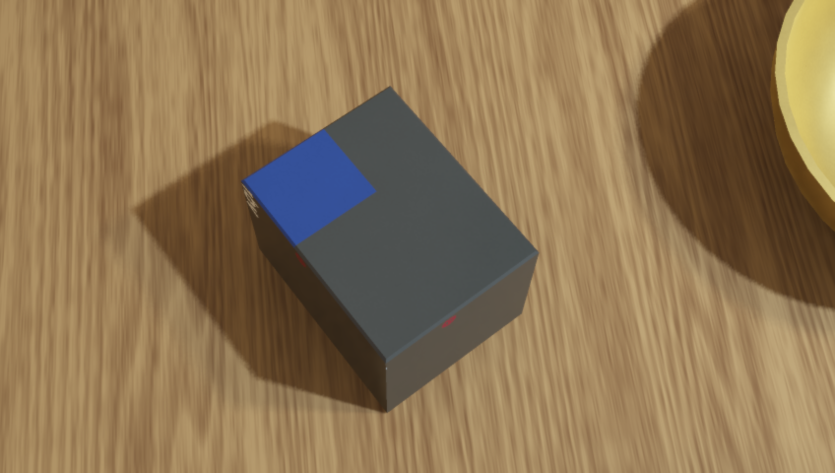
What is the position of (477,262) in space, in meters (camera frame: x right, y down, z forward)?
(0.017, 0.007, 0.302)

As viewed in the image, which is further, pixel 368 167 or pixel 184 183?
pixel 184 183

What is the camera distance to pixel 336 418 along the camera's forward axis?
0.332 metres

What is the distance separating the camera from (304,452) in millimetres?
327

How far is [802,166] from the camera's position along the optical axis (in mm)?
322

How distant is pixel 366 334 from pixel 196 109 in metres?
0.128

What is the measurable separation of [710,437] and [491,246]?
94 mm

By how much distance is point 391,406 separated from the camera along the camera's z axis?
0.329 metres

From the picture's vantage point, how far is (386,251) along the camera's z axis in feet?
0.993

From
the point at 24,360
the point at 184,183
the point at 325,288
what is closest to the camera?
the point at 325,288

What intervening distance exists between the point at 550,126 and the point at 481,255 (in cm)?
9.1

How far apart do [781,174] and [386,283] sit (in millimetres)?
155

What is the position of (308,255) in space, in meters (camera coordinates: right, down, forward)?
(-0.030, 0.005, 0.302)

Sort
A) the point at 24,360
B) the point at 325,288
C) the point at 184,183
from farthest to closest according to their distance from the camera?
the point at 184,183 → the point at 24,360 → the point at 325,288

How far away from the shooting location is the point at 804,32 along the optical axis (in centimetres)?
36.2

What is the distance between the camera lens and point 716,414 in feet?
1.097

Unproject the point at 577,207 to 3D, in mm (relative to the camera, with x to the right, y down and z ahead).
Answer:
(54, -10, 364)

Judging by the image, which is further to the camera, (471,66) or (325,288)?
(471,66)

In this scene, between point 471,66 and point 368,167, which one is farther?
point 471,66

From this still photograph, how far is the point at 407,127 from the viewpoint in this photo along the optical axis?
320 millimetres

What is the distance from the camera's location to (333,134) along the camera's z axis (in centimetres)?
31.8

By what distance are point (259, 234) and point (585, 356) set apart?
0.109 meters

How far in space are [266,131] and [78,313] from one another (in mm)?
87
